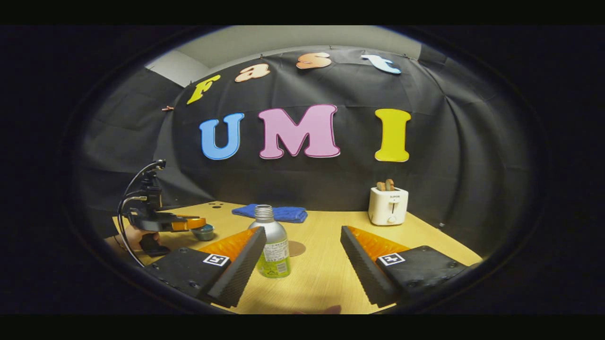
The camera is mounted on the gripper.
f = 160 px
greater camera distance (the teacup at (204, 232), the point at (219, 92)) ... the point at (219, 92)
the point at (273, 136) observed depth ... 69.0 cm
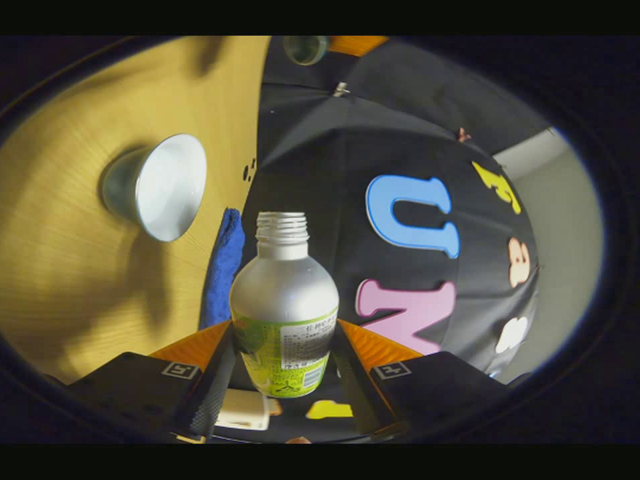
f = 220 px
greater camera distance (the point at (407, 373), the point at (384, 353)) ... the point at (384, 353)
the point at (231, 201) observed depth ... 42.2 cm
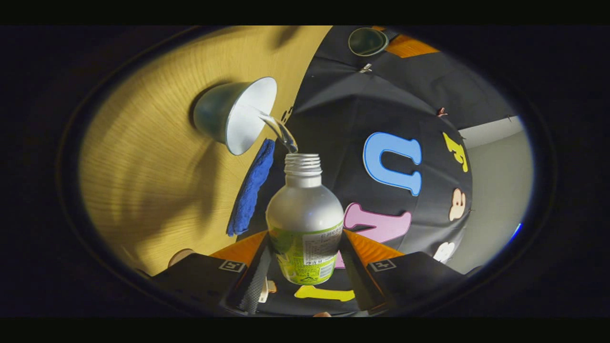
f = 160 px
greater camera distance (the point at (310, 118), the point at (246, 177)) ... the point at (310, 118)
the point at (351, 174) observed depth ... 50.0 cm
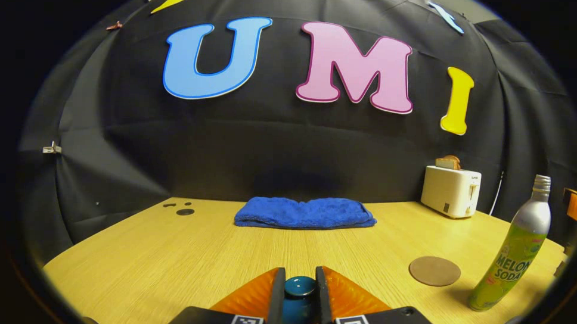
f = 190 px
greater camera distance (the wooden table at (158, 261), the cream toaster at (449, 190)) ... the cream toaster
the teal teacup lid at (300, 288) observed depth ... 10.0 cm
